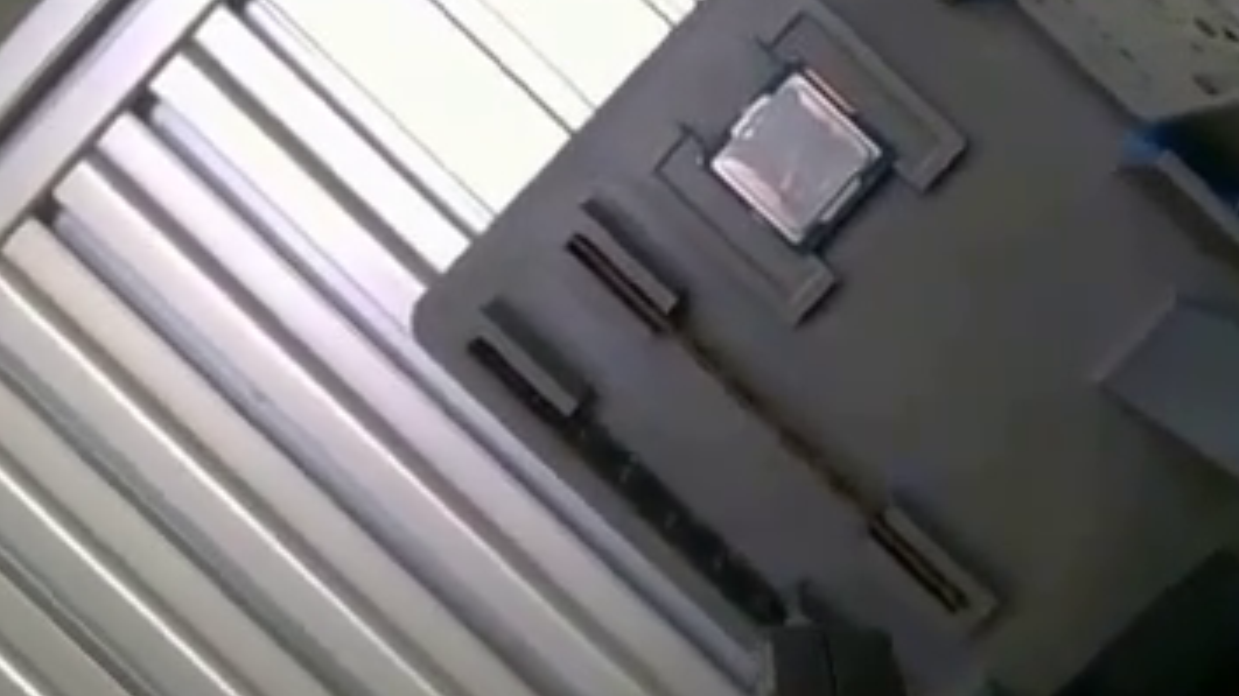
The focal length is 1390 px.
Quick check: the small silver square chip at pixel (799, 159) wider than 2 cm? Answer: yes
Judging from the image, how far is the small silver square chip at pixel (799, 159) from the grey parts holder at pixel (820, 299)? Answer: about 3.8 cm
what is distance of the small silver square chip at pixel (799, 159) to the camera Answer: about 34.5 cm
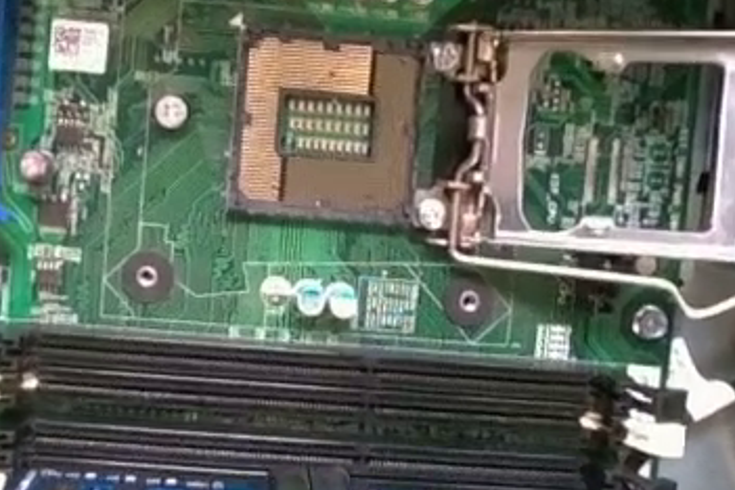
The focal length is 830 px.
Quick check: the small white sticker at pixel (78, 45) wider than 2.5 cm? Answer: no
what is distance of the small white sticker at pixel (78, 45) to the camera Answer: about 18.7 cm
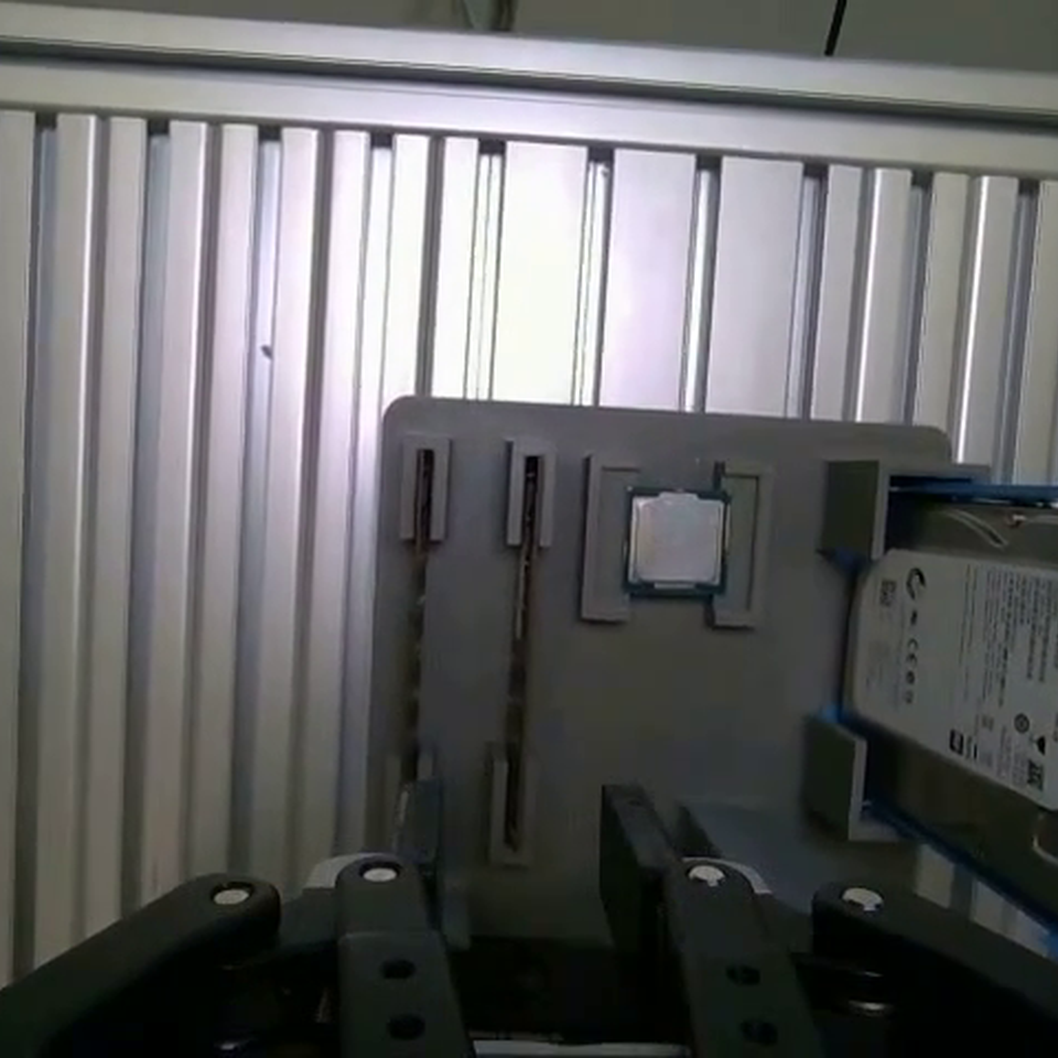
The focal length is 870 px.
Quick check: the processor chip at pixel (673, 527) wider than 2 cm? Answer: yes
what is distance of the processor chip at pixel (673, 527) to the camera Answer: about 30.0 cm
